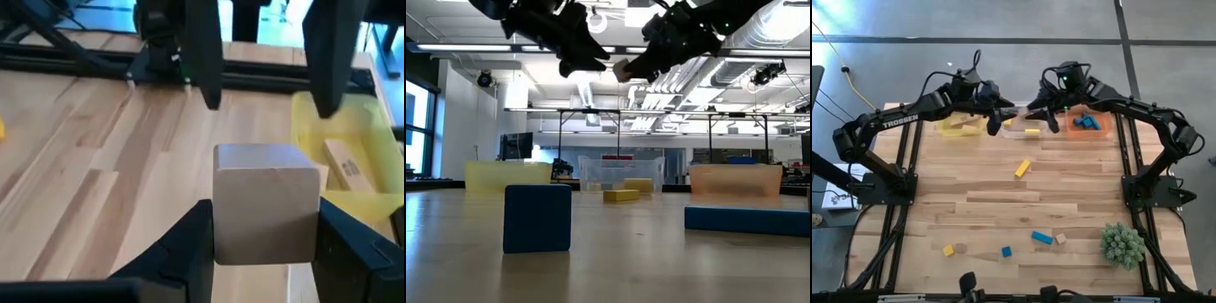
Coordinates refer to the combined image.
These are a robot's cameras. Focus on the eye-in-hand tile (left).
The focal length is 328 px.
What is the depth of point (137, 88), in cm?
60.3
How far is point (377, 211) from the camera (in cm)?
38.5
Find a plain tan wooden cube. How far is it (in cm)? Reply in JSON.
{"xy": [267, 211], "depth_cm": 9.2}
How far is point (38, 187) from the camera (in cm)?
43.8
